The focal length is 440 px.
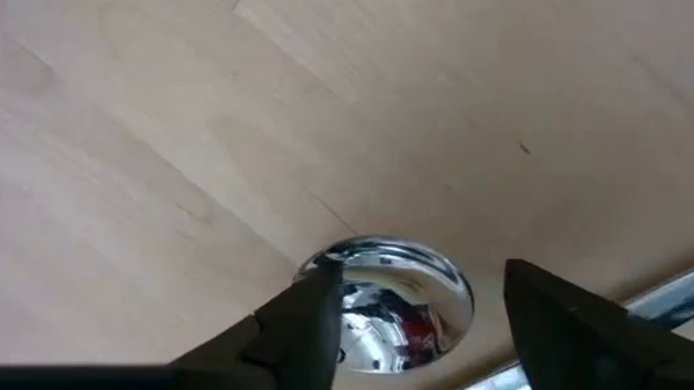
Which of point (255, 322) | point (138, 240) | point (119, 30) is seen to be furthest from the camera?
point (138, 240)

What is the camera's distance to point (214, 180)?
12.6 cm

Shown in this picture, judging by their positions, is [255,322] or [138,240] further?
[138,240]

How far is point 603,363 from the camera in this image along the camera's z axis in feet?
0.207

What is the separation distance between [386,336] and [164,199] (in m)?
0.076

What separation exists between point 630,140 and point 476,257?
44 millimetres

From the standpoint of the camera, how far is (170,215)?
0.136m

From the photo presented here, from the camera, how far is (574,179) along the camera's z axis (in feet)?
0.310

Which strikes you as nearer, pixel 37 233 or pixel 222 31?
pixel 222 31

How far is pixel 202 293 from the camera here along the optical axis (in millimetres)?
143

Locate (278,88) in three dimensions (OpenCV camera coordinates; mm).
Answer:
(-17, -26, 110)

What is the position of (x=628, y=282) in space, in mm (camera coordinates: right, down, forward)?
(66, 21, 98)

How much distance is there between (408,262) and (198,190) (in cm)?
6.3

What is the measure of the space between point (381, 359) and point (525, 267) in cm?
4.7

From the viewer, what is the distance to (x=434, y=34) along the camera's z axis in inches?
3.71

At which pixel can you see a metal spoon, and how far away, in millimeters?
(389, 299), 113 millimeters

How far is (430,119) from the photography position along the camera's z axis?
0.330 ft

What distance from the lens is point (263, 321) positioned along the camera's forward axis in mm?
72
